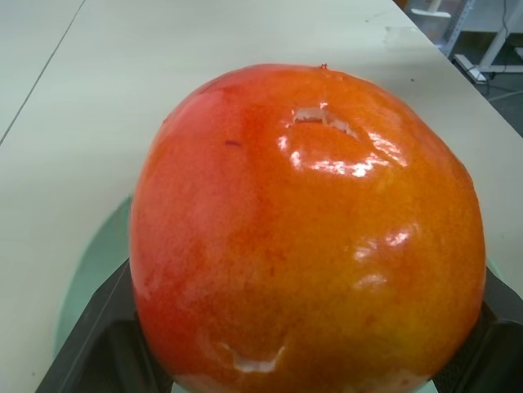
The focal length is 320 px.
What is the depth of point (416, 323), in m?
0.052
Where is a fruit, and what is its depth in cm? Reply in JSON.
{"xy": [302, 228], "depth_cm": 5.1}
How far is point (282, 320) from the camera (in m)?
0.052
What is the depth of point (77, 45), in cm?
31.9
